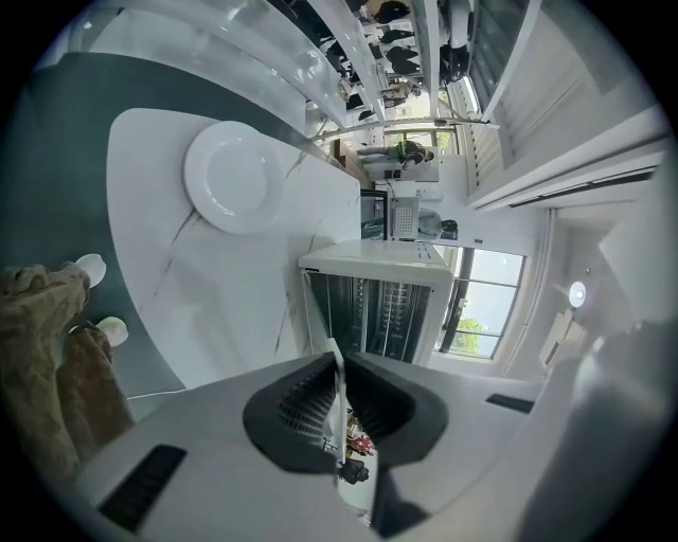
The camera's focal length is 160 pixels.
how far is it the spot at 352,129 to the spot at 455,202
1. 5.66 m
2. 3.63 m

2

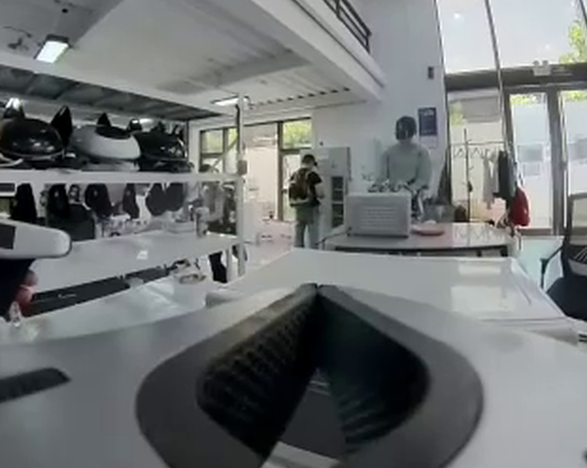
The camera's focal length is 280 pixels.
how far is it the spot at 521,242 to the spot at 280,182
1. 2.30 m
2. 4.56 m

2

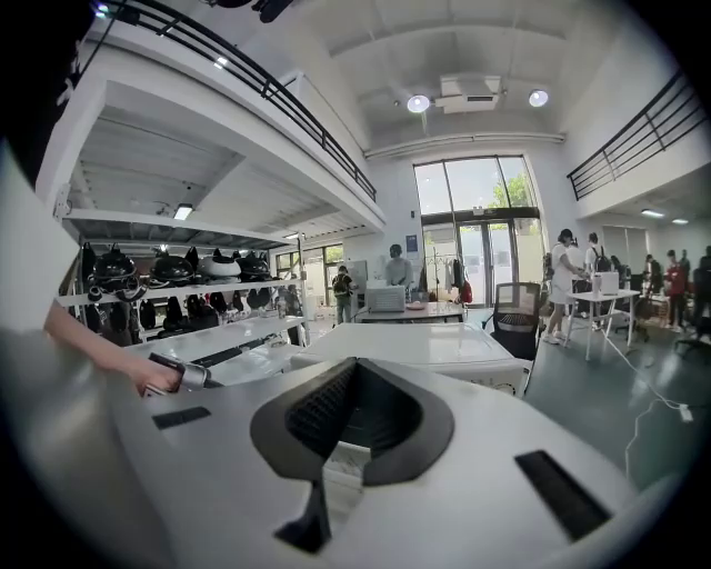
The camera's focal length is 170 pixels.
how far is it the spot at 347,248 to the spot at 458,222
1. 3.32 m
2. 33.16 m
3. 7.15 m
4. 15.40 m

1

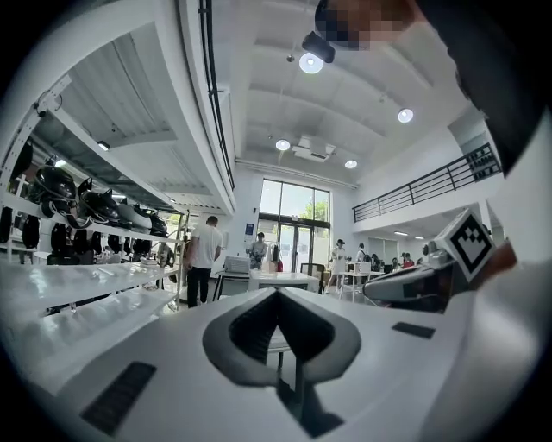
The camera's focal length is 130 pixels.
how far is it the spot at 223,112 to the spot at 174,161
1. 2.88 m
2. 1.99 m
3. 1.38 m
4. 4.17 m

2

